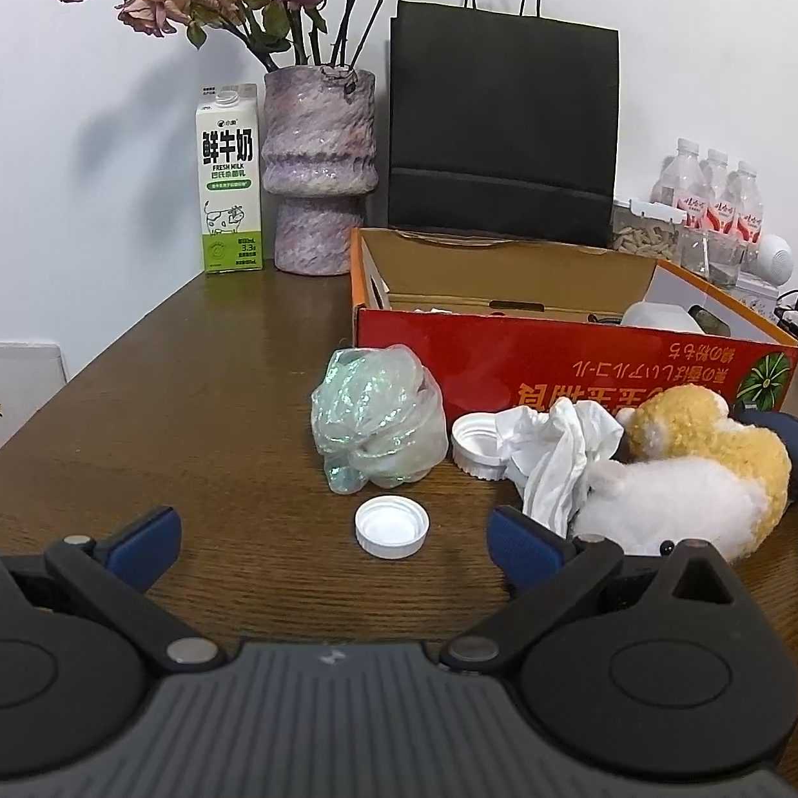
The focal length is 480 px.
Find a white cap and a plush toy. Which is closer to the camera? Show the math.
White cap: pixel (390, 523), depth ≈ 19.3 cm
Plush toy: pixel (709, 476), depth ≈ 14.5 cm
Compare the depths: 14.5 < 19.3
Closer: plush toy
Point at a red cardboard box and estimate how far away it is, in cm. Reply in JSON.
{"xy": [519, 340], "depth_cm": 23.2}
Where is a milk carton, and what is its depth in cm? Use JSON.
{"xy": [225, 118], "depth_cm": 48.5}
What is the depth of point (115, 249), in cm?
68.3
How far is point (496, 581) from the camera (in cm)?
17.5
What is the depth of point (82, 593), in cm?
7.1
